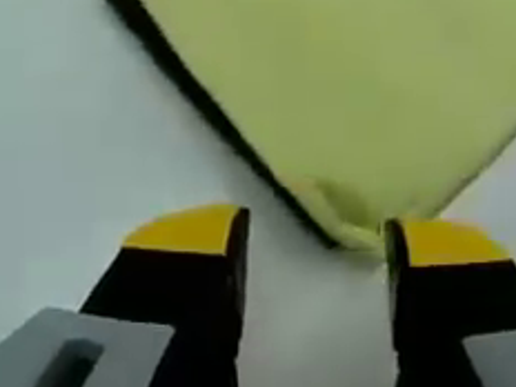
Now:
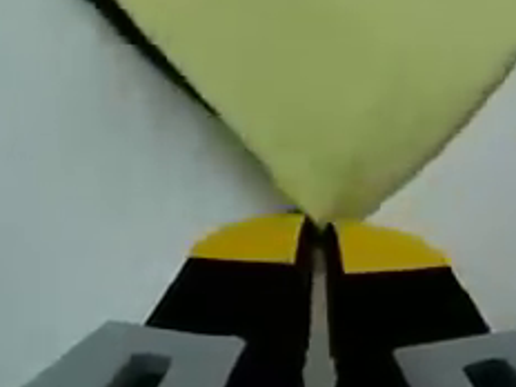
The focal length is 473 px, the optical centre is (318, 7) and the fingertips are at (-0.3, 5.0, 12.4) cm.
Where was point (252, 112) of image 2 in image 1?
[286, 155]
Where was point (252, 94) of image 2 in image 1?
[288, 139]
